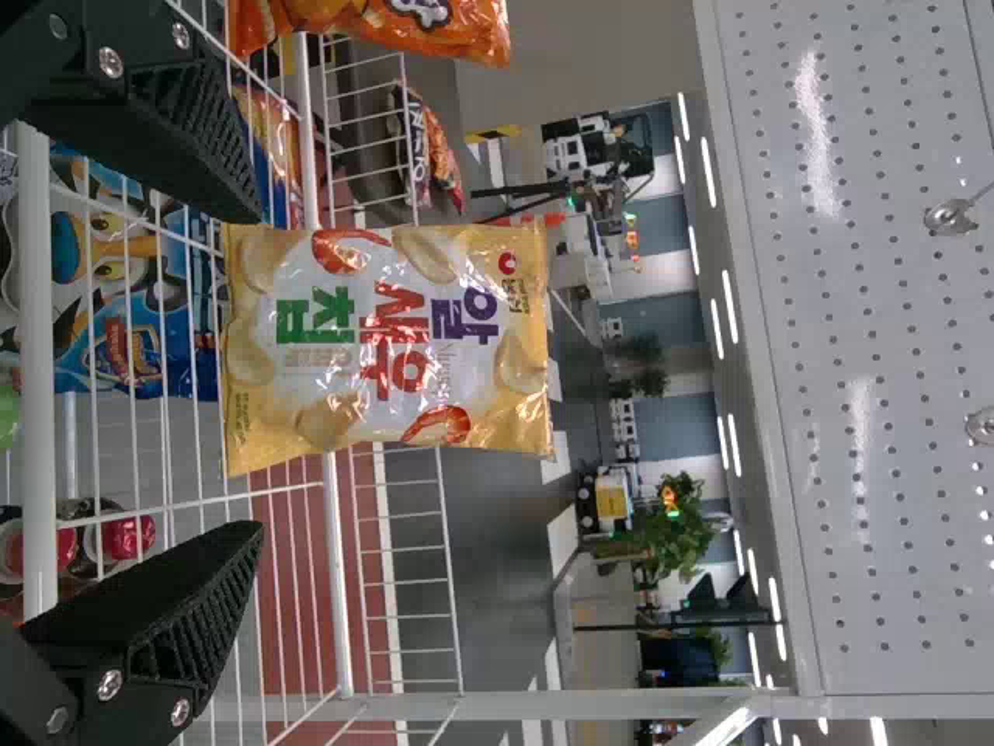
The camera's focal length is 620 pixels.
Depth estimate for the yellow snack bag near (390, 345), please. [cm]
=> 41.6
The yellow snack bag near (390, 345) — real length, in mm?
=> 223
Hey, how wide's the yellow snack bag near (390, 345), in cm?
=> 14.9
